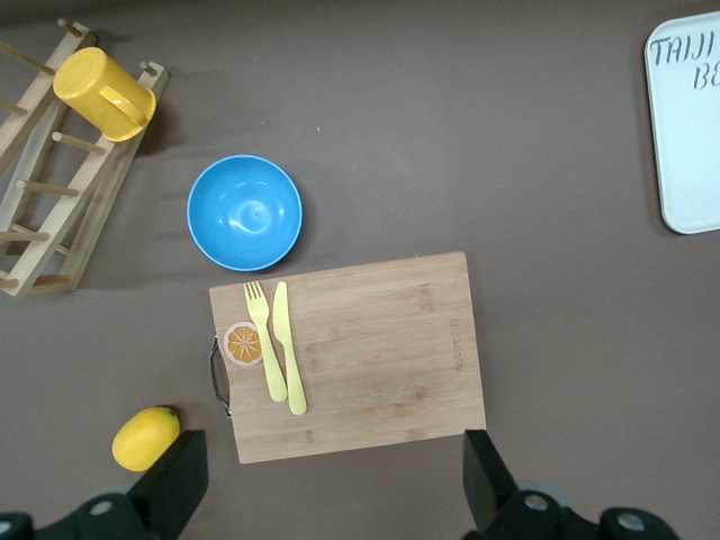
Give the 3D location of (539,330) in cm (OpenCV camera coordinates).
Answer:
(23.2, 7.3, 57.4)

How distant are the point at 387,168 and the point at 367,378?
0.892 feet

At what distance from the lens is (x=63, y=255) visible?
1.841 ft

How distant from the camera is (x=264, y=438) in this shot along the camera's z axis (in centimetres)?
57.1

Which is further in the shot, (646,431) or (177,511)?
(646,431)

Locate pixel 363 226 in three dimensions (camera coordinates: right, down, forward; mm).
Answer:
(0, -62, 563)

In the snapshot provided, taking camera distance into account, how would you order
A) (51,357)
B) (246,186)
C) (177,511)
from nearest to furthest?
(177,511), (246,186), (51,357)

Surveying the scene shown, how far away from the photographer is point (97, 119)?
1.527ft

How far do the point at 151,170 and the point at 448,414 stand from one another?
49.7 centimetres

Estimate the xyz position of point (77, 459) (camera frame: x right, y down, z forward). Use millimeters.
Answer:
(-389, 251, 587)

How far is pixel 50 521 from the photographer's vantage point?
1.944 feet

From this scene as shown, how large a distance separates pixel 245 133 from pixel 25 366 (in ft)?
1.41

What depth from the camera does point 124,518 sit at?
10.0cm

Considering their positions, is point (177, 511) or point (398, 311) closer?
point (177, 511)

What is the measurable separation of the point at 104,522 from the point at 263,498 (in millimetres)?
558

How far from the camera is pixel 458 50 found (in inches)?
21.52

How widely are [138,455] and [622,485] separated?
0.64m

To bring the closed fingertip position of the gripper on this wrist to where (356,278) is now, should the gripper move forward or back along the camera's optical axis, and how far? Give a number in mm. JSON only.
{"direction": "forward", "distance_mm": 391}

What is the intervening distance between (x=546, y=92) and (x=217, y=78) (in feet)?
1.37

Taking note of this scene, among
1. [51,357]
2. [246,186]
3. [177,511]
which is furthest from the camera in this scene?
[51,357]

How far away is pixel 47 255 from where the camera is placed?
0.48m

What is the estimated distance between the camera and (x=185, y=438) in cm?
14.4

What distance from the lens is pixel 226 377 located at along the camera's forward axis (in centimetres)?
57.6

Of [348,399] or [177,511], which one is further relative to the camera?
[348,399]

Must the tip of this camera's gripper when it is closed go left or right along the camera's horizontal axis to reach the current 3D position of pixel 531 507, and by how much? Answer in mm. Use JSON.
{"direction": "right", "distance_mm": 50}

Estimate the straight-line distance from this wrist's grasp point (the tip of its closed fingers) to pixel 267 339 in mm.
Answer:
406

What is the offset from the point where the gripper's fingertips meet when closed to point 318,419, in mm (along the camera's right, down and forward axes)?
(-48, 126, 404)
